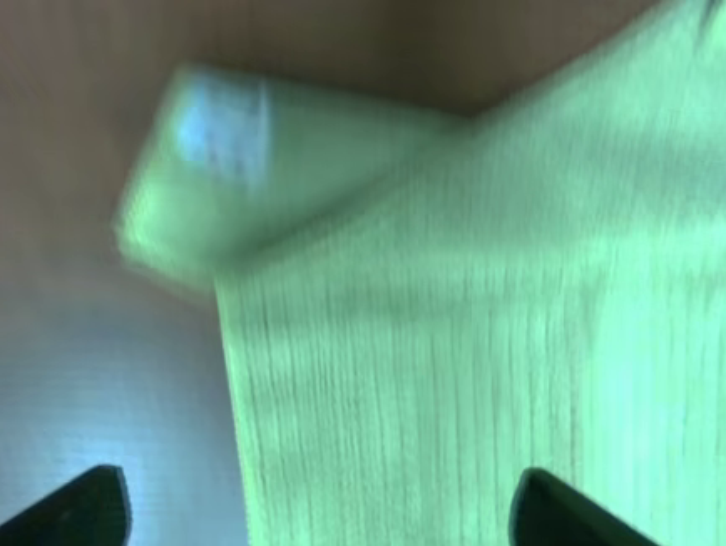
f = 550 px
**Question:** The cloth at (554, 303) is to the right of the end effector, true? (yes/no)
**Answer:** Yes.

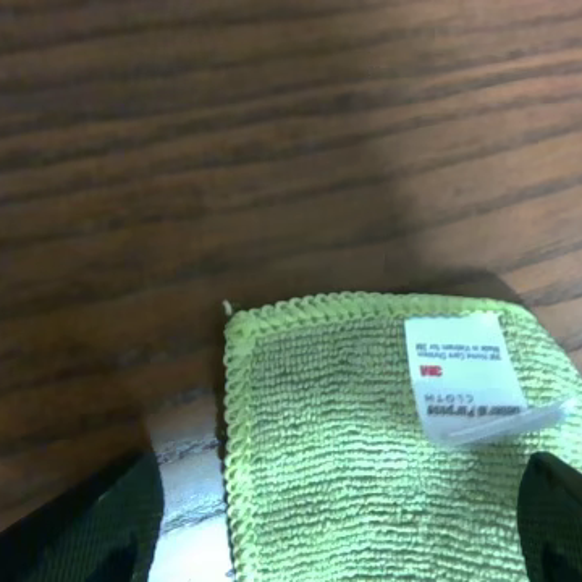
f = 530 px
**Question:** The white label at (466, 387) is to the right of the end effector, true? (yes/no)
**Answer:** Yes.

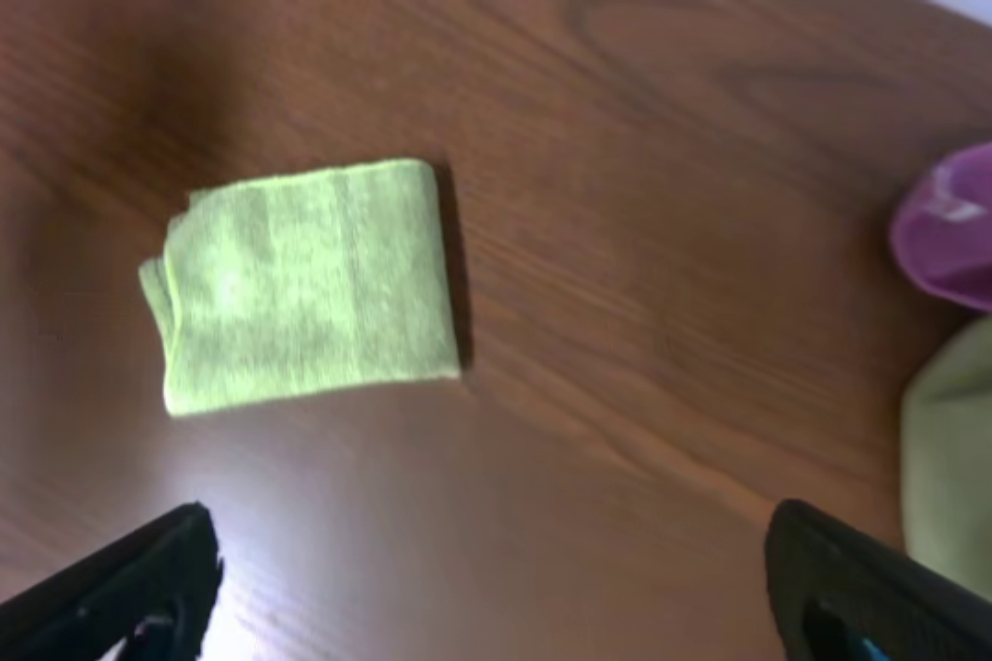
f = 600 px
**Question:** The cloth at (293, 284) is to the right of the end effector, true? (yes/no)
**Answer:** No.

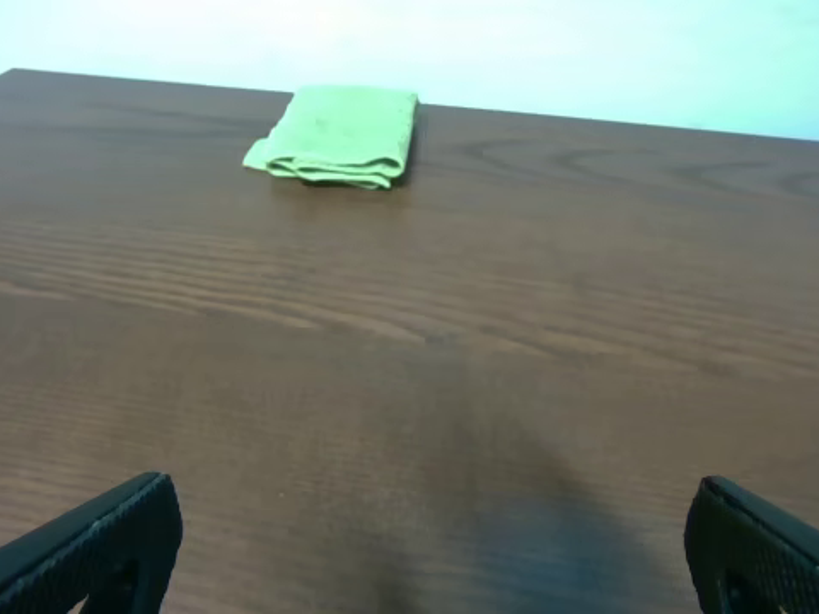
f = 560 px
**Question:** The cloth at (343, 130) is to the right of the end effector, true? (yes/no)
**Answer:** No.

